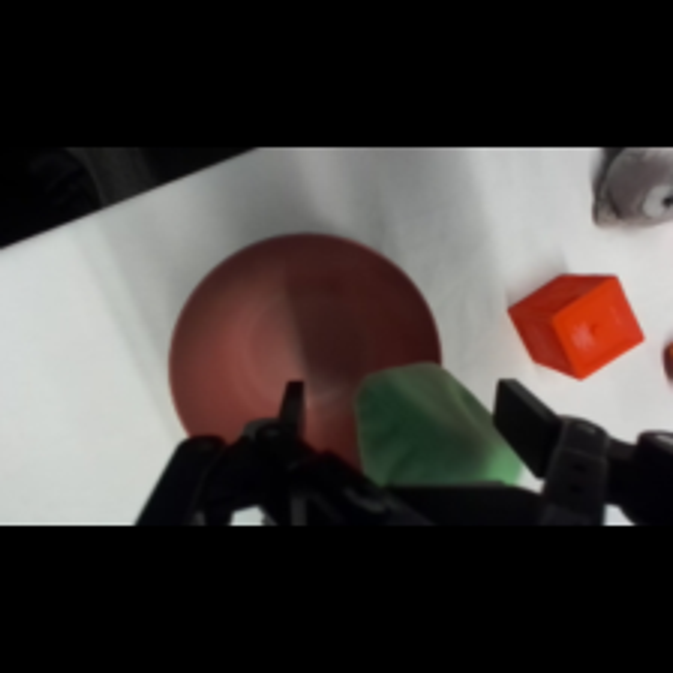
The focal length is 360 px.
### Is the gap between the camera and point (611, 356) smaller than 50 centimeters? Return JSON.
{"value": true}

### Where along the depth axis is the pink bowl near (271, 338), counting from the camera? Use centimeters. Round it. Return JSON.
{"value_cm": 28}

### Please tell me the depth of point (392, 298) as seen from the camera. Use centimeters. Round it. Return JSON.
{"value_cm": 26}

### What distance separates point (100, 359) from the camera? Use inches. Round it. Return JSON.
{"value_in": 11}

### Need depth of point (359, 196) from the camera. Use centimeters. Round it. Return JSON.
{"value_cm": 27}

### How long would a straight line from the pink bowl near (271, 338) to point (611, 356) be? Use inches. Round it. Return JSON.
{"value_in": 10}

